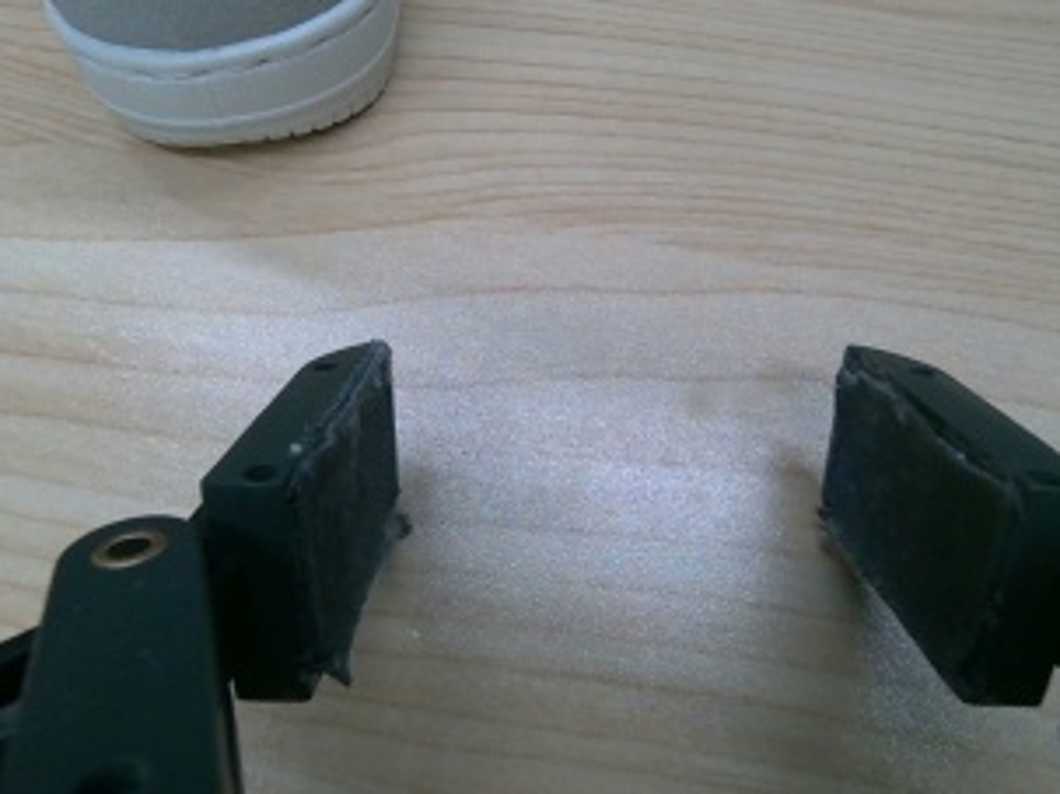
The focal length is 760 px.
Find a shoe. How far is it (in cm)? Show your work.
Position in the image: (229, 50)
Endpoints: (71, 50), (393, 50)
Span in the image = 393 - 71 = 322 px
Physical span ≈ 5.2 cm
Depth = focal length × physical span / span in the image = 760 × 5.2 / 322 = 12.3 cm
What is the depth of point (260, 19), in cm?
11.7
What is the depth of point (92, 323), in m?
0.121
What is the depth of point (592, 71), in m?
0.150
